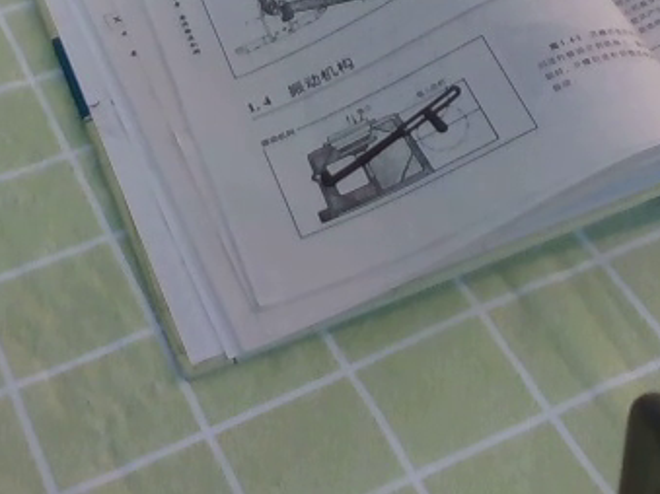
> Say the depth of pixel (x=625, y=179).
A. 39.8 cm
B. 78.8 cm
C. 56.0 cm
A.
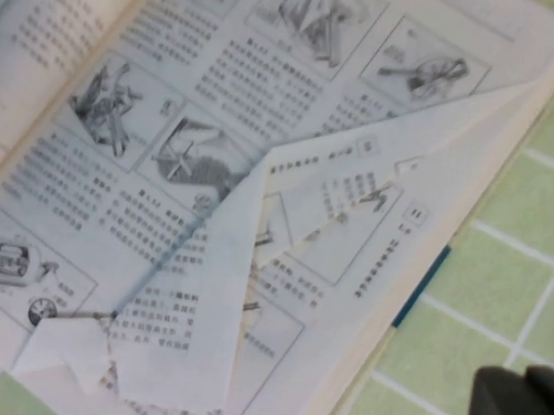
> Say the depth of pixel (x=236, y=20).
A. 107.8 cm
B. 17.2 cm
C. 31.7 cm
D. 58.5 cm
C.
